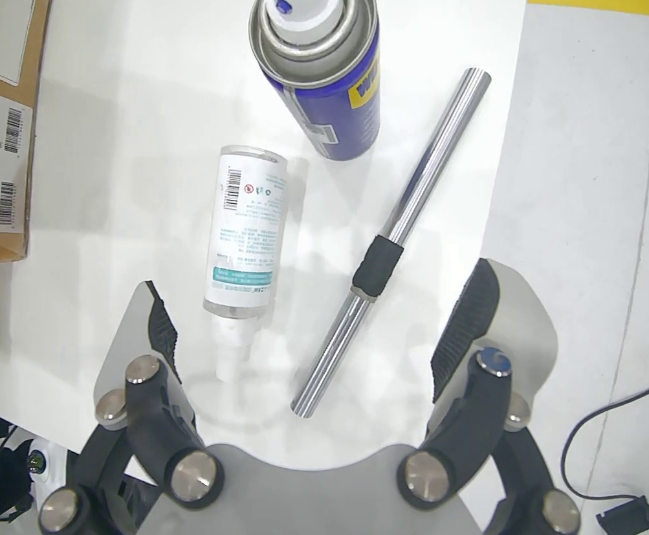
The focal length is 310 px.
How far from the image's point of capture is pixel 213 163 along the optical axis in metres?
0.208

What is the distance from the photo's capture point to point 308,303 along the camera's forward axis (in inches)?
8.13

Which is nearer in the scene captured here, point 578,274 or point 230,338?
point 230,338

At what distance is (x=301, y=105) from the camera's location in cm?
11.4

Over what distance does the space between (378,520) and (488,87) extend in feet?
0.678

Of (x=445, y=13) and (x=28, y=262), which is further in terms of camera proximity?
(x=28, y=262)

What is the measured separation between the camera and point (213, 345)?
224mm

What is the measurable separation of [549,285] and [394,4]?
2.338 feet

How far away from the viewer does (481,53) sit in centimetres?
17.0

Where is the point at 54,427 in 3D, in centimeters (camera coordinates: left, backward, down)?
(22.9, -26.2, 13.7)

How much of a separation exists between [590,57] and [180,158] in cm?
90.7

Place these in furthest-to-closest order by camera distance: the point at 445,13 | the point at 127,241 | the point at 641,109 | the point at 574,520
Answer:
the point at 641,109 > the point at 127,241 > the point at 445,13 > the point at 574,520

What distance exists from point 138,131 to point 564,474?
40.02 inches

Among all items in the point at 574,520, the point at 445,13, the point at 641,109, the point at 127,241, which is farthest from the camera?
the point at 641,109

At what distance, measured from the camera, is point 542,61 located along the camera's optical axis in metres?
0.646

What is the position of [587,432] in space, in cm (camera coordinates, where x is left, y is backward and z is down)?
(-59.3, -68.3, 37.5)

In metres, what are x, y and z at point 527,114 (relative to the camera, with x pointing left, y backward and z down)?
(-0.462, -0.662, -0.342)

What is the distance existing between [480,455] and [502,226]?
73.9 centimetres

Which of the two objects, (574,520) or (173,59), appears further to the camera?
(173,59)

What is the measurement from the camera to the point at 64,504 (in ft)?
0.213

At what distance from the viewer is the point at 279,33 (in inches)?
3.49

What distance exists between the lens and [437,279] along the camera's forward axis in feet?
0.621

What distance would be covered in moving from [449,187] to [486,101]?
0.056 meters
